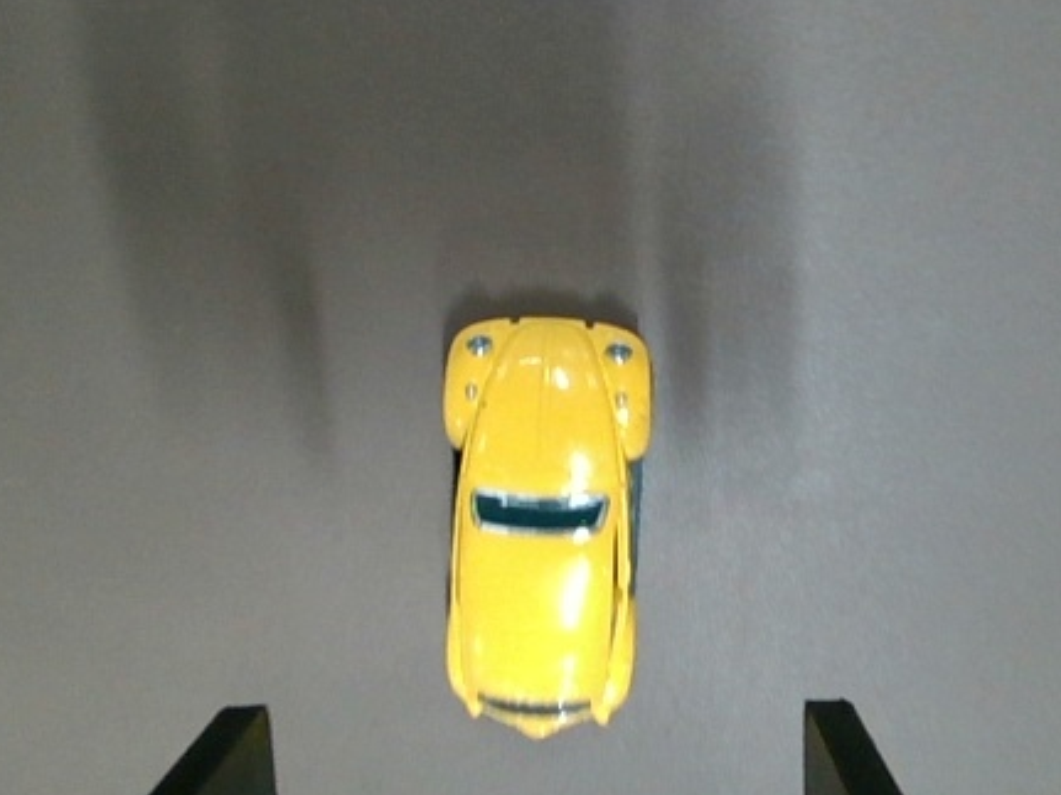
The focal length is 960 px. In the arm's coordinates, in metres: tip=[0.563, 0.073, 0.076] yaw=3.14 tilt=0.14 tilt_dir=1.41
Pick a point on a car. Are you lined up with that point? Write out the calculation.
Car: pixel (542, 542)
Where the gripper would land: (554, 614)
Offset right in the picture ≈ -0.002 m
Offset up in the picture ≈ 0.017 m
Picture right, in the arm's axes = (cos(yaw), sin(yaw)) = (cos(3.14), sin(3.14)) = (-1.000, 0.002)
Picture up, in the arm's axes = (-sin(yaw), cos(yaw)) = (-0.002, -1.000)
Move = offset right × picture right + offset up × picture up = -0.002 × (-1.000, 0.002) + 0.017 × (-0.002, -1.000) = (0.002, -0.017) m
Goal = tip + move = (0.563, 0.073) + (0.002, -0.017) = (0.565, 0.056) m
Distance to move = √(0.002² + (-0.017)²) = 0.017 m
Lined up (within 0.02 m)? 0.017 < 0.02, so yes
